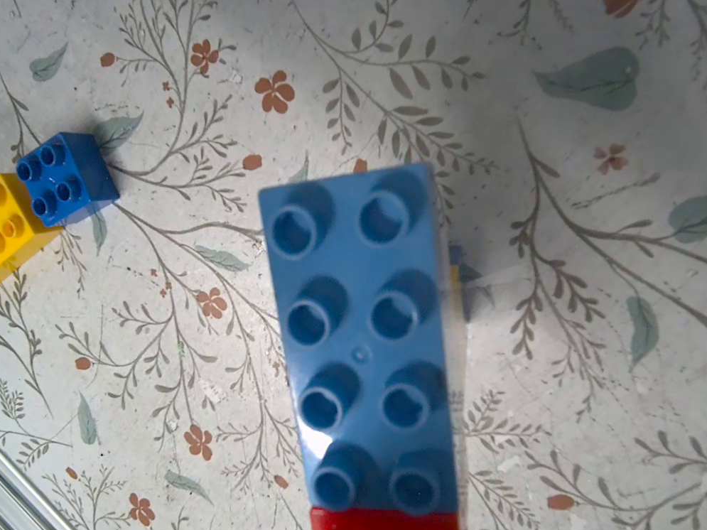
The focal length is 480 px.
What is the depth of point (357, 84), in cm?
19.2
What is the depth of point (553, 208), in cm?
18.2
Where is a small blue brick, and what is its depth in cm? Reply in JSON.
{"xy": [62, 171], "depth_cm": 21.8}
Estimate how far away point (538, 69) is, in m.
0.174
